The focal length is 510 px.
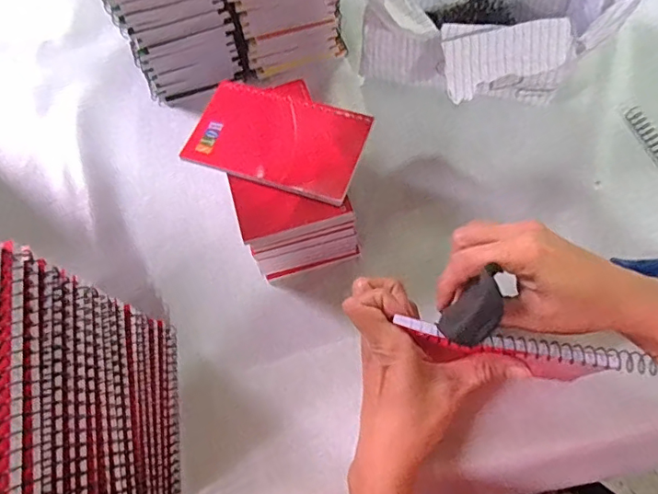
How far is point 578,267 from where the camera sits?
0.32m

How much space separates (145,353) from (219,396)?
2.69 inches

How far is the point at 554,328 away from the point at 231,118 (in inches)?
10.77

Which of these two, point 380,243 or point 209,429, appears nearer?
point 209,429

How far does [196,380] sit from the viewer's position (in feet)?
1.29

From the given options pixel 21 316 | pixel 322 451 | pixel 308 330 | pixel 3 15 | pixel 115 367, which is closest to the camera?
pixel 21 316

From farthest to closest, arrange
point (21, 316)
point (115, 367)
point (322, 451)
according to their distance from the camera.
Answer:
point (322, 451) > point (115, 367) > point (21, 316)

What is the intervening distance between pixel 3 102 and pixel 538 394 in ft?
1.87

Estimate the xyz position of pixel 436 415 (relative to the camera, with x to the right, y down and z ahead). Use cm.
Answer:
(6.5, 10.3, 31.8)

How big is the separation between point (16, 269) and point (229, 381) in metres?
0.20

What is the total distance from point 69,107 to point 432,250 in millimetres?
390

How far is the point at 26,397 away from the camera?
20.9 cm

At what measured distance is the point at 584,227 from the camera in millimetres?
429

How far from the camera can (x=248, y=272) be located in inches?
16.91

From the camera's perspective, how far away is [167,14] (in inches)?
16.75

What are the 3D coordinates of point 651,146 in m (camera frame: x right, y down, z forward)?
(0.282, -0.088, 0.454)

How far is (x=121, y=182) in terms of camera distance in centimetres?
47.6

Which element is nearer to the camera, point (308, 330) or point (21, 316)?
point (21, 316)

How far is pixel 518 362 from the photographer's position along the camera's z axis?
1.044 feet

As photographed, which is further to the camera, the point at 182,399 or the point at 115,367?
the point at 182,399

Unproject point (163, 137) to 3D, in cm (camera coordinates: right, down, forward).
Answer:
(-16.2, -10.7, 49.1)

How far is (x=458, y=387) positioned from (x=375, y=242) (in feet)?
0.48

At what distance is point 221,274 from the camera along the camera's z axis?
0.43 metres
